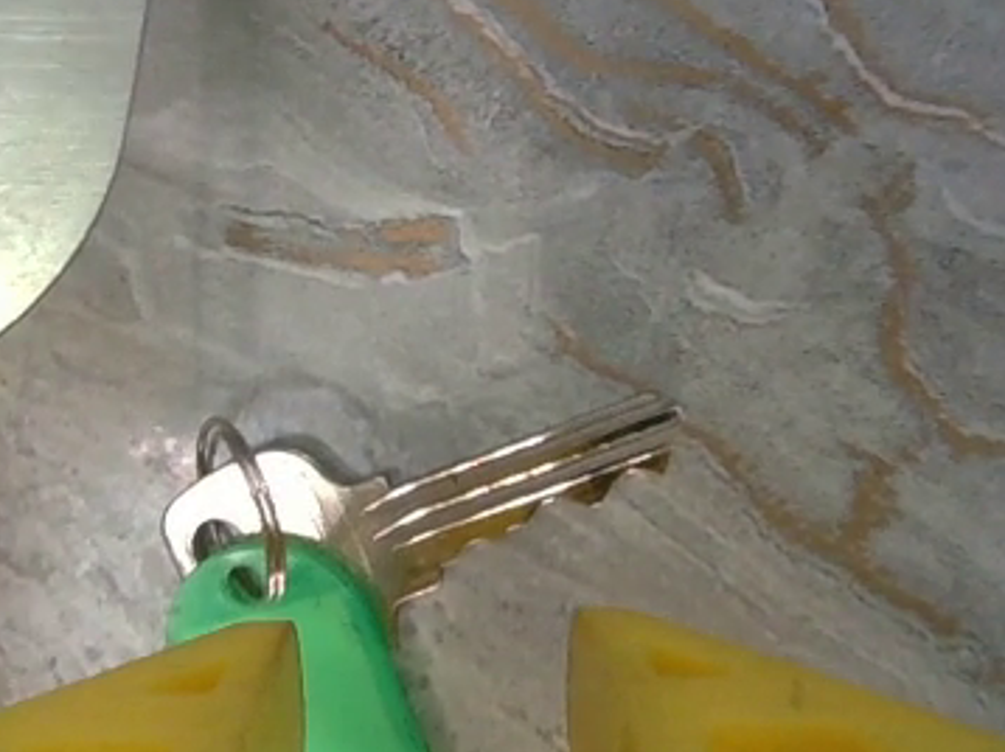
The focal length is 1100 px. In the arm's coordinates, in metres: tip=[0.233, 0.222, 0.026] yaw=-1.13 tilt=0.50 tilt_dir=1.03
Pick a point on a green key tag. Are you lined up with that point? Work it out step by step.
Green key tag: at (321, 730)
Where the gripper would land: (473, 618)
Gap right in the image ≈ -0.015 m
Gap up in the image ≈ -0.011 m
Image right, in the arm's axes = (cos(yaw), sin(yaw)) = (cos(-1.13), sin(-1.13)) = (0.427, -0.904)
Image up, in the arm's axes = (-sin(yaw), cos(yaw)) = (0.904, 0.427)
Move = gap right × image right + gap up × image up = -0.015 × (0.427, -0.904) + (-0.011) × (0.904, 0.427) = (-0.016, 0.009) m
Target = tip + move = (0.233, 0.222) + (-0.016, 0.009) = (0.217, 0.231) m
Length of the move = √((-0.016)² + 0.009²) = 0.018 m
Lined up (within 0.02 m)? 0.018 < 0.02, so yes
